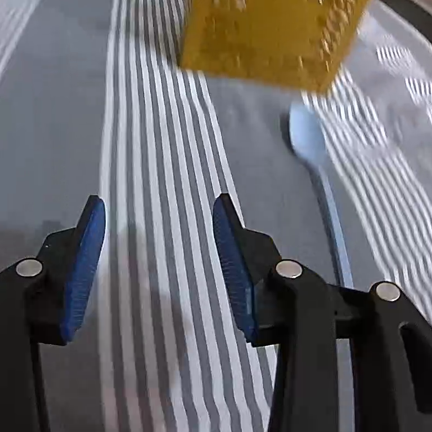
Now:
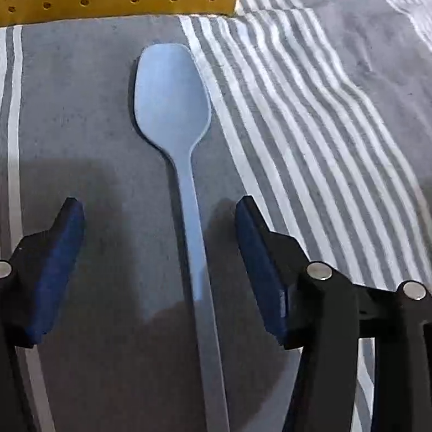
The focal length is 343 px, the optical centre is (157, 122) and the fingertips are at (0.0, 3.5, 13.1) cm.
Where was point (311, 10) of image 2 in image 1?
[369, 100]
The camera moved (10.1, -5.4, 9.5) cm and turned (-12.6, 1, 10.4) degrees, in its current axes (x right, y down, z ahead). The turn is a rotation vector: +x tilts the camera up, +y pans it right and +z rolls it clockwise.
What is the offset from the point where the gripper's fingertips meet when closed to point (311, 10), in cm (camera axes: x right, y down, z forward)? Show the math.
Same point in image 1: (369, 100)
Lens distortion: too large to triangulate
Depth by eye ≈ 19.7 cm
Right of the camera ≈ 10.0 cm
Down from the camera ≈ -7.2 cm
From the fingertips = (right, down, depth) − fingertips = (10.0, -7.2, 19.7) − (0.0, 3.5, 13.1) = (10.0, -10.7, 6.6) cm
Is that point where the fingertips would close? no
